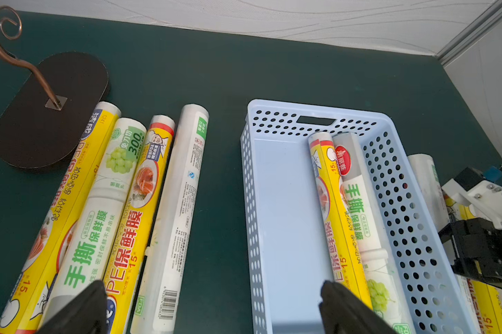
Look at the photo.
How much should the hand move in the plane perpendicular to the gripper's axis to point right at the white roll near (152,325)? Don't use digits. Left by seventy millimetres, then down by one hundred seventy-one millimetres
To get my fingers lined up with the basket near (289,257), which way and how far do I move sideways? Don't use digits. Right by one hundred eight millimetres
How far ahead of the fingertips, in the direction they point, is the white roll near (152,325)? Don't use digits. Ninety millimetres
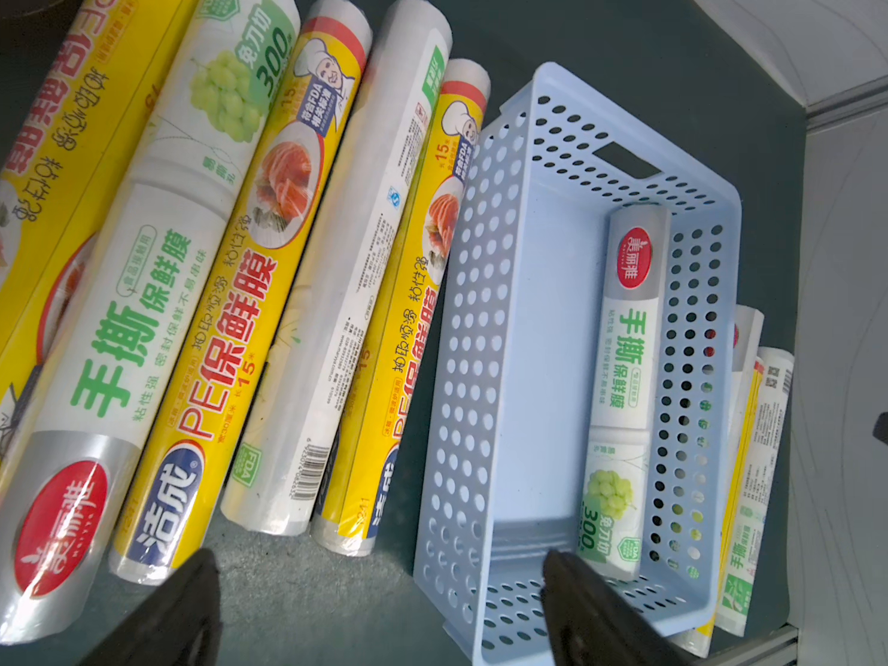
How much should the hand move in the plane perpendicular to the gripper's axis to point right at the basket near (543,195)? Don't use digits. Right by one hundred thirty-five millimetres, then up by forty-one millimetres
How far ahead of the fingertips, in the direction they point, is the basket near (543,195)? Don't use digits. Three hundred five millimetres
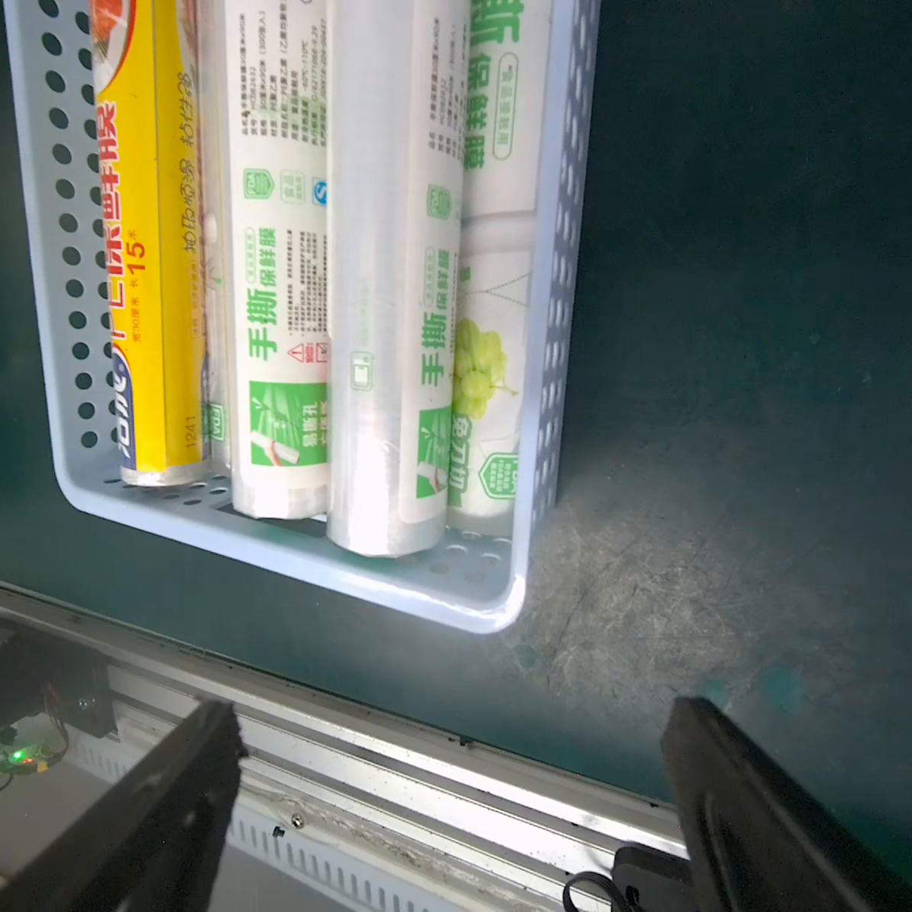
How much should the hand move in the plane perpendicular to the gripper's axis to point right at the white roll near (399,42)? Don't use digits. Left by seventeen millimetres, then up by one hundred twenty-two millimetres
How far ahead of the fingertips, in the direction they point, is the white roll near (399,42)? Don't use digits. One hundred twenty-nine millimetres
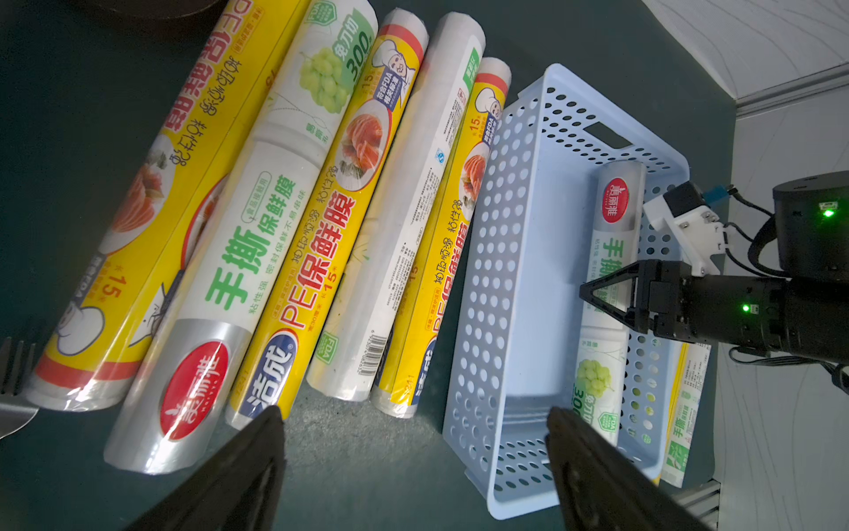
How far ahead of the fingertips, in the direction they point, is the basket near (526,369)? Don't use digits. One hundred ninety-two millimetres
